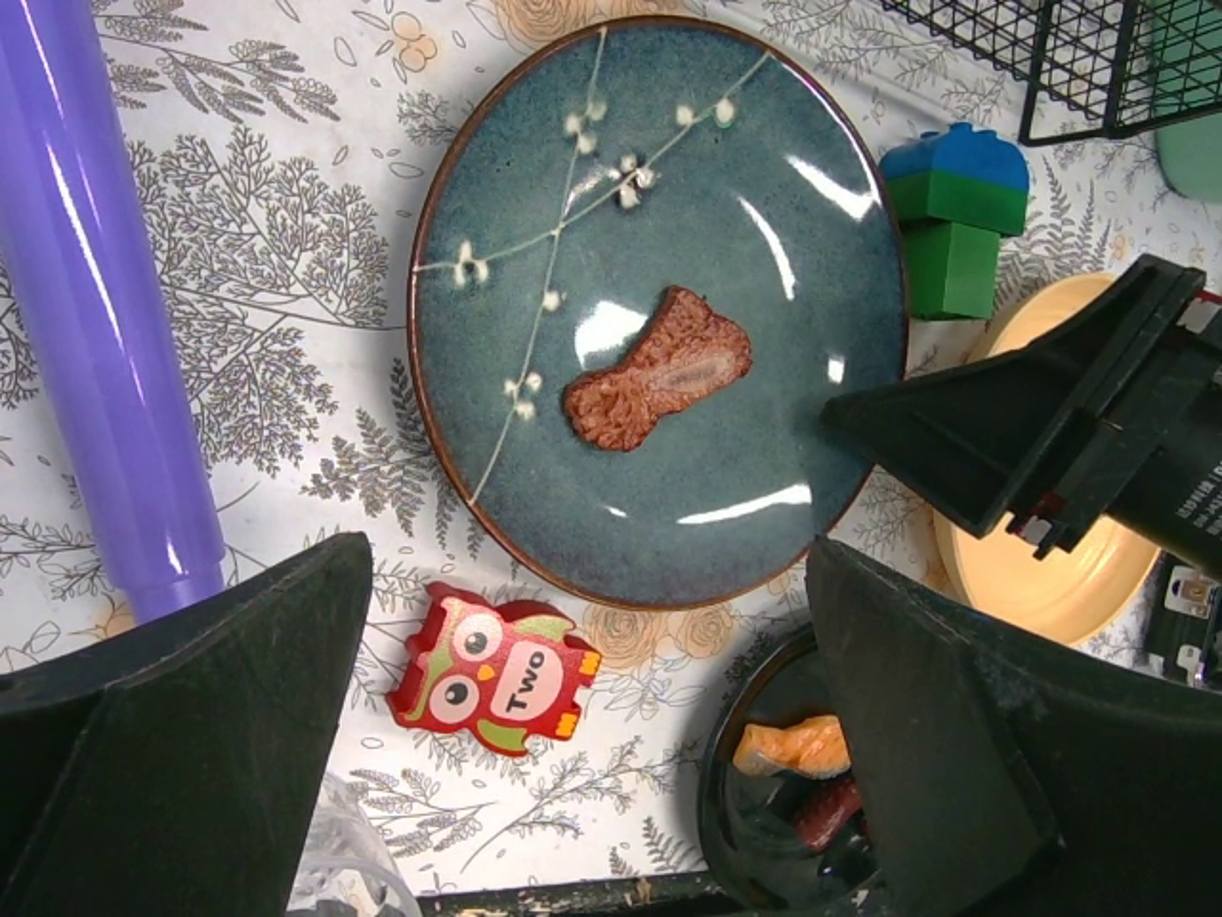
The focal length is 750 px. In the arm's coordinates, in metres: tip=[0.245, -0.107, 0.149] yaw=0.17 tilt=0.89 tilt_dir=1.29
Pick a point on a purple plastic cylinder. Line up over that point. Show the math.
Purple plastic cylinder: at (73, 243)
Spot straight below the gripper: (418, 484)
Error right in the picture ≈ -0.095 m
Error up in the picture ≈ 0.069 m
Picture right, in the arm's axes = (cos(yaw), sin(yaw)) = (cos(0.17), sin(0.17)) = (0.986, 0.169)
Picture up, in the arm's axes = (-sin(yaw), cos(yaw)) = (-0.169, 0.986)
Move = error right · picture right + error up · picture up = -0.095 · (0.986, 0.169) + 0.069 · (-0.169, 0.986) = (-0.105, 0.052) m
New position = tip + move = (0.245, -0.107) + (-0.105, 0.052) = (0.140, -0.055) m
Distance to move = √((-0.105)² + 0.052²) = 0.117 m
Lined up before moving (within 0.02 m)? 0.117 ≥ 0.02, so no
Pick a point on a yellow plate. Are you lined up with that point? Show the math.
Yellow plate: at (1062, 597)
Spot straight below the gripper: (418, 484)
Error right in the picture ≈ 0.361 m
Error up in the picture ≈ -0.082 m
Picture right, in the arm's axes = (cos(yaw), sin(yaw)) = (cos(0.17), sin(0.17)) = (0.986, 0.169)
Picture up, in the arm's axes = (-sin(yaw), cos(yaw)) = (-0.169, 0.986)
Move = error right · picture right + error up · picture up = 0.361 · (0.986, 0.169) + (-0.082) · (-0.169, 0.986) = (0.370, -0.020) m
New position = tip + move = (0.245, -0.107) + (0.370, -0.020) = (0.615, -0.127) m
Distance to move = √(0.370² + (-0.020)²) = 0.371 m
Lined up (within 0.02 m)? 0.371 ≥ 0.02, so no
